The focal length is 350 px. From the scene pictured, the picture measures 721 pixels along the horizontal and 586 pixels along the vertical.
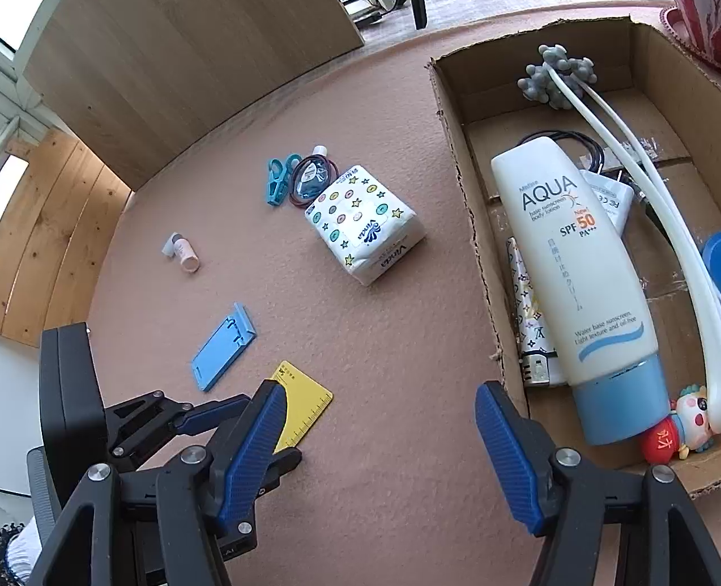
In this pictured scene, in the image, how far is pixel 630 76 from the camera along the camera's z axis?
0.499ft

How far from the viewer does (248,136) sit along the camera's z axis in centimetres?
37.8

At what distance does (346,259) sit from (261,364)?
9.9cm

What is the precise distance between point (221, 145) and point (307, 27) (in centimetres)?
19.1

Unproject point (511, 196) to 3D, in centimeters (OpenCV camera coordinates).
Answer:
(6.4, -4.1, 13.6)

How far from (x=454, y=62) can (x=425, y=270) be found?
13.3 cm

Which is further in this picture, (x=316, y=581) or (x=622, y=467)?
(x=316, y=581)

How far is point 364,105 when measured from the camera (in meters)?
0.289

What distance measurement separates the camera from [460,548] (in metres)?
0.131

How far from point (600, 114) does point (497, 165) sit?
4.33 inches

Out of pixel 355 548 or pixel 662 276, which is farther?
pixel 355 548

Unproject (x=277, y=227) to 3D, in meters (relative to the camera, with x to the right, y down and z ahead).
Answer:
(-0.068, -0.053, 0.278)

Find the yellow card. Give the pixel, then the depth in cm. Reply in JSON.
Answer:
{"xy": [303, 403], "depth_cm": 20.4}

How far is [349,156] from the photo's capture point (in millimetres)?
268

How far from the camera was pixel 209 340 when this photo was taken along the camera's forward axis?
10.48 inches

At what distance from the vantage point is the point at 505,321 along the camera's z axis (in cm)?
12.7

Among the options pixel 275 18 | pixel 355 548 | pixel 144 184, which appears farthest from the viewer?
pixel 144 184

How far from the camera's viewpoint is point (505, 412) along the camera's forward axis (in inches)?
3.57
